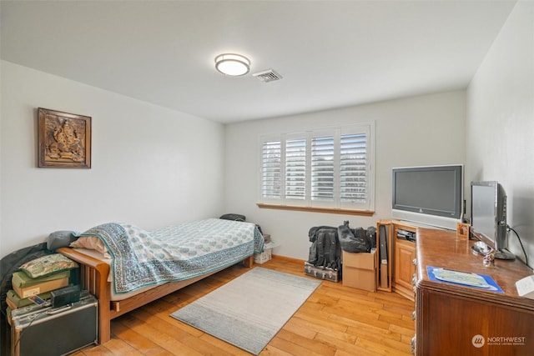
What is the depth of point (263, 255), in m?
4.035
